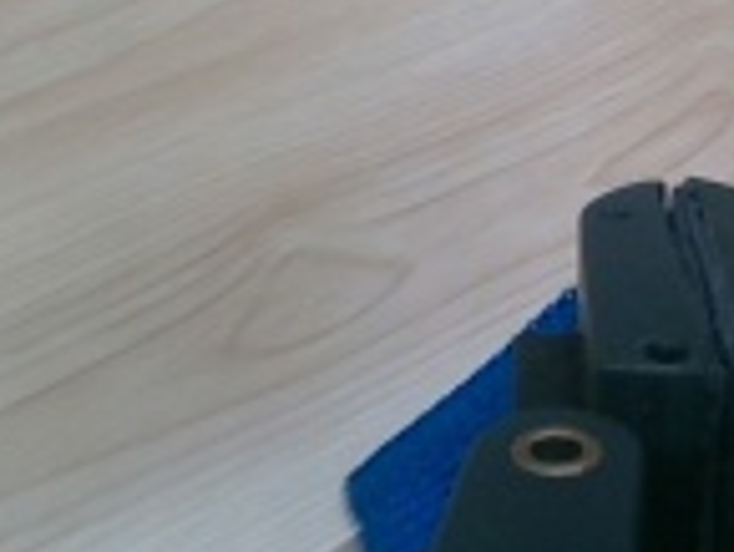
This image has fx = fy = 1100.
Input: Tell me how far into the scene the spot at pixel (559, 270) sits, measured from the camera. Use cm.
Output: Roughly 18.4 cm.
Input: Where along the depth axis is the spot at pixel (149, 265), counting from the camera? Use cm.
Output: That's 18.2 cm.
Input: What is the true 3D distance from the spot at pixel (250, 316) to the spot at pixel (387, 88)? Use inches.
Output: The distance is about 2.0 in.
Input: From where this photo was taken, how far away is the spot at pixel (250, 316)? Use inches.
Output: Approximately 7.0 in.
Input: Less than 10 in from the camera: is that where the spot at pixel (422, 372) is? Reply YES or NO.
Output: YES.
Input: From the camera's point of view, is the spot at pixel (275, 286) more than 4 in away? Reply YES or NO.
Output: YES.
